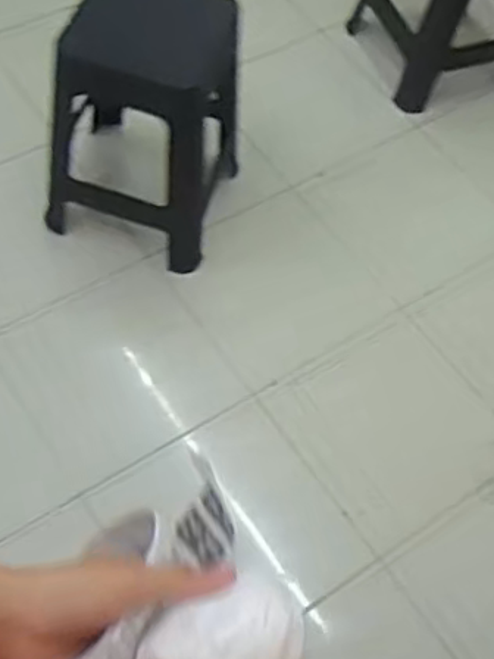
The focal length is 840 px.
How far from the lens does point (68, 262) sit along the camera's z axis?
1811 millimetres

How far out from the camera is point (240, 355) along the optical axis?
1696 mm

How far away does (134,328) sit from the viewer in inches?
66.98

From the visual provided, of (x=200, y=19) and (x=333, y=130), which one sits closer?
(x=200, y=19)

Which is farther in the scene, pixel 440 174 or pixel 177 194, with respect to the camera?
pixel 440 174

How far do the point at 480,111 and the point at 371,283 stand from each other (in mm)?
574

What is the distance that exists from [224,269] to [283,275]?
0.127 metres

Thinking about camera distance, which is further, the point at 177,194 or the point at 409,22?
the point at 409,22

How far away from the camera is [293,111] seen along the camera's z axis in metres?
2.053

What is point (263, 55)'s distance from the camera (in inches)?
83.00

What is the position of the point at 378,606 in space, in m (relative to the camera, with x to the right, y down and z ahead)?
(0.228, 0.482, 1.459)

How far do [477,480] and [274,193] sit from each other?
30.24 inches

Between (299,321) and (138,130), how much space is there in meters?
0.586

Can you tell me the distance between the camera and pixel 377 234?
1904 mm

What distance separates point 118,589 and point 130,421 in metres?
1.269

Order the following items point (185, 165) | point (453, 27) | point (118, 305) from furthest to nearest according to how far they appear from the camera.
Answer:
point (453, 27) → point (118, 305) → point (185, 165)

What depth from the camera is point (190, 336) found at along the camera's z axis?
66.96 inches

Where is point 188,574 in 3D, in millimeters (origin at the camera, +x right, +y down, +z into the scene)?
(-31, 131, 444)

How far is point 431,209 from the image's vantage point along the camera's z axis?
1.932m

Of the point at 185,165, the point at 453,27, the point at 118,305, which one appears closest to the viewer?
the point at 185,165

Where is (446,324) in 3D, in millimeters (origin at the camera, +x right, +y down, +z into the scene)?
(418, -10, 1790)

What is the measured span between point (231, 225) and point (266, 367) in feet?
1.138

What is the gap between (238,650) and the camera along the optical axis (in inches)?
15.82
